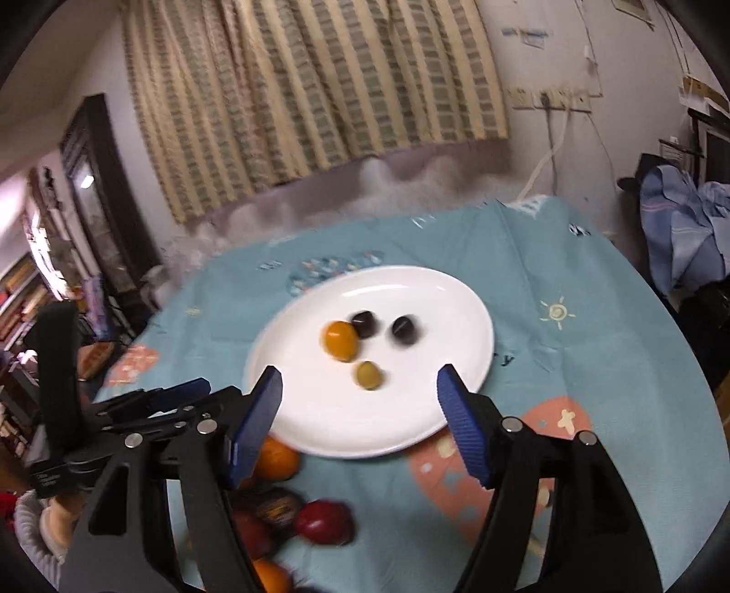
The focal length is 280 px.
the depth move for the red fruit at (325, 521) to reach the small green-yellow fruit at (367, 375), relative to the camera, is farther
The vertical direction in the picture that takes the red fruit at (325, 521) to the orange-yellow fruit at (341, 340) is up.
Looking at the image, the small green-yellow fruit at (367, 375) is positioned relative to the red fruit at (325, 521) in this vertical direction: up.
